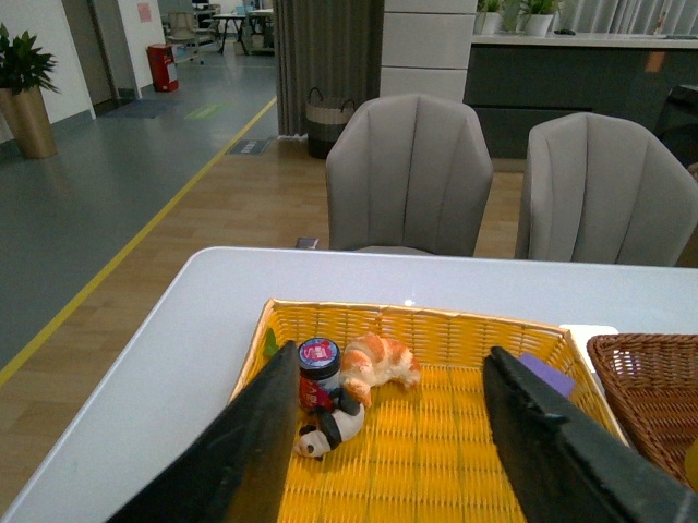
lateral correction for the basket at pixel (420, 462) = right
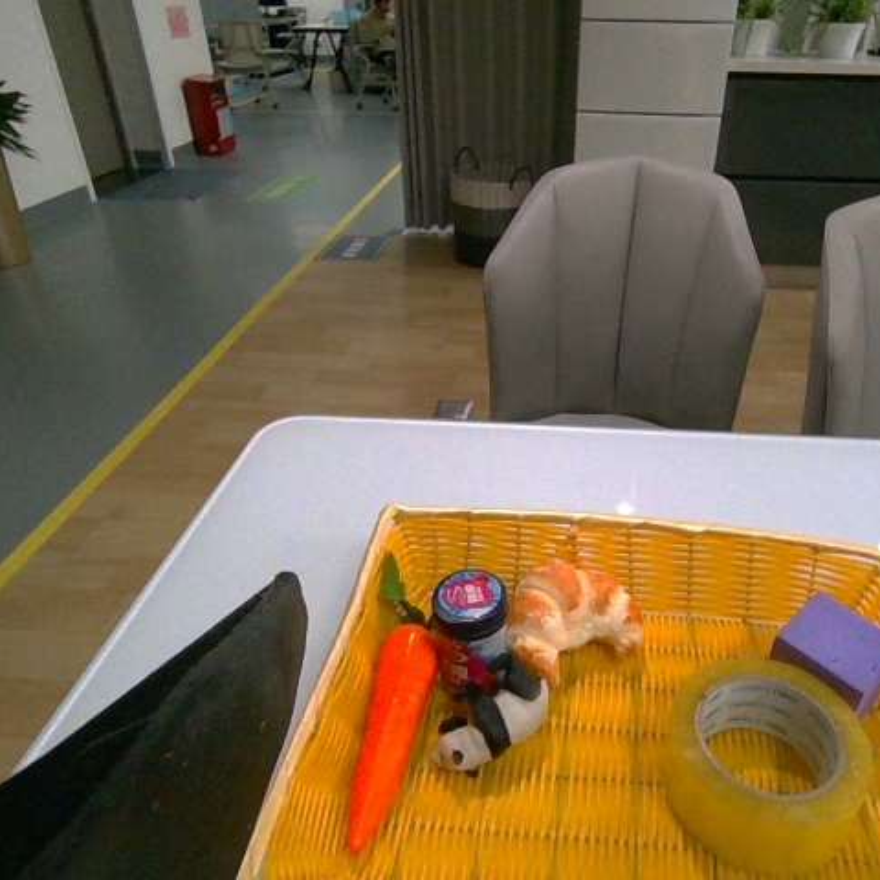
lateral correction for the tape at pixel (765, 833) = right
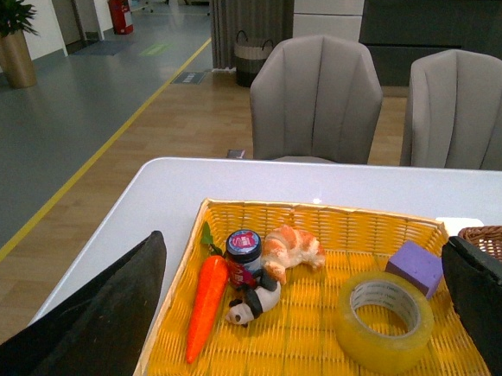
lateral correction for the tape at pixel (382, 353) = right
